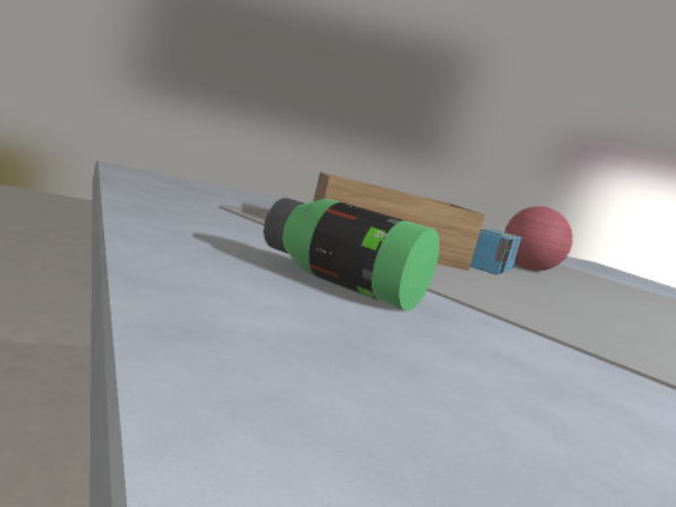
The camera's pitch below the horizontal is 9°.
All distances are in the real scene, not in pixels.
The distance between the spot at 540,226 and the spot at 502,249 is 3.7 inches.
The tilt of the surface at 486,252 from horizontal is 90°.
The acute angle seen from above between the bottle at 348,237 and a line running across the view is 32°.
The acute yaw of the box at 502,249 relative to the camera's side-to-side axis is 63°.
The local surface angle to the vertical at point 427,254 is 0°.
